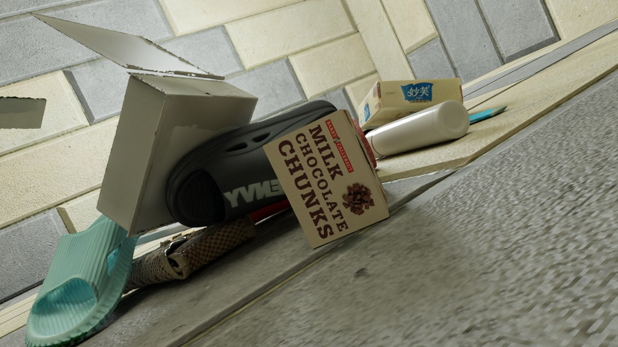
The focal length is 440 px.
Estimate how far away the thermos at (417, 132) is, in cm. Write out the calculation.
Opposite edges: (371, 147), (468, 114)
Physical size across the line of sight ≈ 16.0 cm
Size in the image = √((468 − 371)² + (147 − 114)²) = 102 px
Distance from the camera = focal length × physical size / size in the image = 440 × 16.0 / 102 = 69.0 cm
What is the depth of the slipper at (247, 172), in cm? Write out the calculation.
Opposite edges: (170, 173), (337, 110)
Physical size across the line of sight ≈ 21.7 cm
Size in the image = √((337 − 170)² + (173 − 110)²) = 178 px
Distance from the camera = focal length × physical size / size in the image = 440 × 21.7 / 178 = 53.6 cm
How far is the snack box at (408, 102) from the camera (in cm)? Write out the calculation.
Opposite edges: (358, 110), (460, 79)
Physical size across the line of sight ≈ 21.1 cm
Size in the image = √((460 − 358)² + (110 − 79)²) = 107 px
Distance from the camera = focal length × physical size / size in the image = 440 × 21.1 / 107 = 86.8 cm
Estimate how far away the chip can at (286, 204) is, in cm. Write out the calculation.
Opposite edges: (255, 223), (360, 127)
Physical size across the line of sight ≈ 21.9 cm
Size in the image = √((360 − 255)² + (223 − 127)²) = 142 px
Distance from the camera = focal length × physical size / size in the image = 440 × 21.9 / 142 = 67.9 cm
